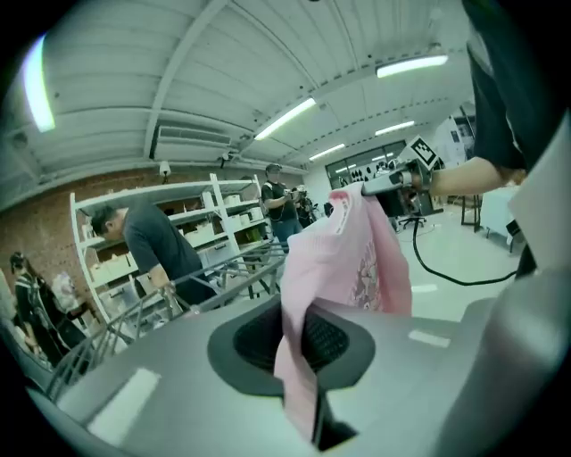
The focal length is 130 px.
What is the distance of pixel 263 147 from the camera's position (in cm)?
324.0

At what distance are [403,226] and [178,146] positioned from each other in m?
4.568

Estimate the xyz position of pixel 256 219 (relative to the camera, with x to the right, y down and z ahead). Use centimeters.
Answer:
(-55.2, -19.3, 261.8)

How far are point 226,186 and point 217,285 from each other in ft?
5.560

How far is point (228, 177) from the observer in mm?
2903

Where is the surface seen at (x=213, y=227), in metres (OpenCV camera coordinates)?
(-1.328, -0.033, 2.359)

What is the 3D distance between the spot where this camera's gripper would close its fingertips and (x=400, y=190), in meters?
0.289

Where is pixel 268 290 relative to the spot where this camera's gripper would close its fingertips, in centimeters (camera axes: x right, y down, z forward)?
(-15.5, 50.0, 103.1)

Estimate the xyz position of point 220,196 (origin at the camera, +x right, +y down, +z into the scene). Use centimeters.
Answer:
(-101.4, -51.3, 200.2)

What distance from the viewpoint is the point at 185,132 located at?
1472 mm

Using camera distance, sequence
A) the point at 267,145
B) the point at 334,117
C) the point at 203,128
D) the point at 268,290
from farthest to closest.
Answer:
the point at 267,145 → the point at 334,117 → the point at 203,128 → the point at 268,290

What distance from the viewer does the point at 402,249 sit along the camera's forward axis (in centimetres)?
167.0

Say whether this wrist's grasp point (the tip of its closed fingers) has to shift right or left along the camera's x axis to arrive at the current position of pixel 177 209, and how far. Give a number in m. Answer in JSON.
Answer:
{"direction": "left", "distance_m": 1.843}

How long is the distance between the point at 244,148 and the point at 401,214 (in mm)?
3208

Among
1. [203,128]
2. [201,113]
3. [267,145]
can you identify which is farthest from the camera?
[267,145]

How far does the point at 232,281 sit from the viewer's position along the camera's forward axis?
1741mm

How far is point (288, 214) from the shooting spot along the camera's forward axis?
6.489 feet

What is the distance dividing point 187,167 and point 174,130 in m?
0.908

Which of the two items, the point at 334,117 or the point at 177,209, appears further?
the point at 334,117

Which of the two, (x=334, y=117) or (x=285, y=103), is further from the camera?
(x=334, y=117)

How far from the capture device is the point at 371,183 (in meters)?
0.223

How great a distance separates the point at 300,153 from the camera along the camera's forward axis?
3.985 metres

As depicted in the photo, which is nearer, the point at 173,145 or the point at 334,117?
the point at 173,145

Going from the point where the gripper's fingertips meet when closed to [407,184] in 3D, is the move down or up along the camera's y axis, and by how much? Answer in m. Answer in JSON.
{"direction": "up", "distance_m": 0.140}

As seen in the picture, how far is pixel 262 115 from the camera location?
79.12 inches

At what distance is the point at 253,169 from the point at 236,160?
0.844 m

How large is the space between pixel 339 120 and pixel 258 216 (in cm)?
303.4
